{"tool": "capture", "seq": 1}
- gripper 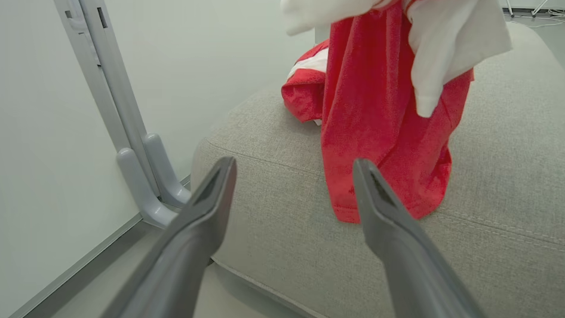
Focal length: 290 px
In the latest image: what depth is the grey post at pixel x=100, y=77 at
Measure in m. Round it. Approx. 0.54 m.
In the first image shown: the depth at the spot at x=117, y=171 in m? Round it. Approx. 0.60 m.
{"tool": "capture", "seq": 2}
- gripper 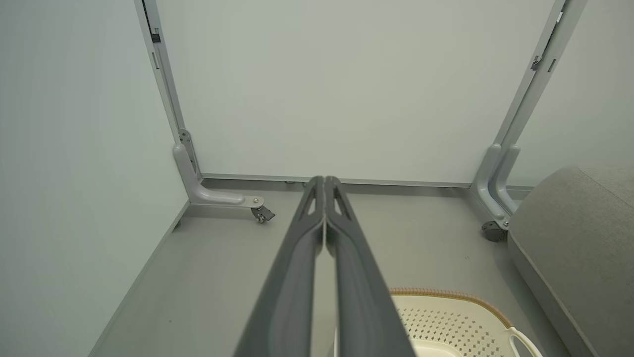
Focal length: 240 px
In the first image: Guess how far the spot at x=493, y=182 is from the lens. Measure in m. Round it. Approx. 0.27 m.
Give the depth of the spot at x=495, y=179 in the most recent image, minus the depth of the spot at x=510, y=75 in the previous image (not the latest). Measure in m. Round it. 0.36 m.
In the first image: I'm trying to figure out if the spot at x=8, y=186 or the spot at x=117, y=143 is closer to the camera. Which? The spot at x=8, y=186.
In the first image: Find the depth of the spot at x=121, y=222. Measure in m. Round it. Approx. 0.64 m.
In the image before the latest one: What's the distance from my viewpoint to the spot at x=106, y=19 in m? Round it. Approx. 0.52 m.
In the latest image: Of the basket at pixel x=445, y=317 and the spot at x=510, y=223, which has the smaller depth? The basket at pixel x=445, y=317.
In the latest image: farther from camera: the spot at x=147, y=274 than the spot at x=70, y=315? Yes.
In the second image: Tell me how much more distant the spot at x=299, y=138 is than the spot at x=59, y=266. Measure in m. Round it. Approx. 0.41 m.
